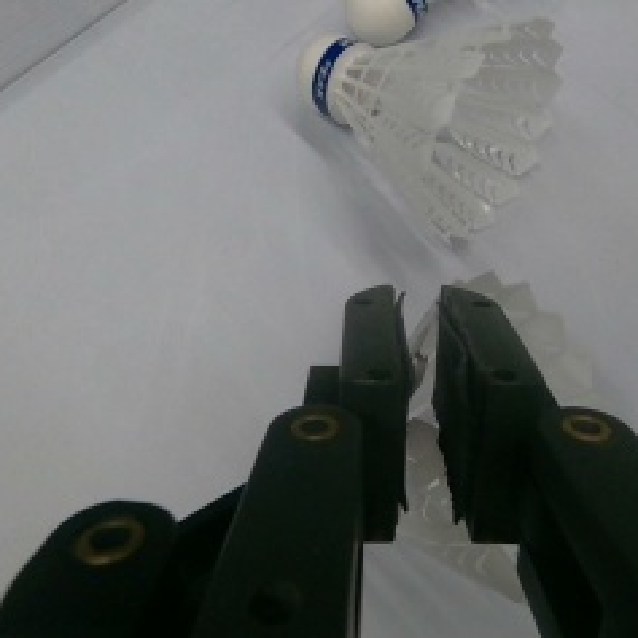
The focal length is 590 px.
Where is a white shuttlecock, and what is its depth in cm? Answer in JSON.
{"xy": [440, 100], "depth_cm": 14.1}
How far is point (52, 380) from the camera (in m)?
0.180
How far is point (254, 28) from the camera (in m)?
0.217
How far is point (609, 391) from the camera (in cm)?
17.2
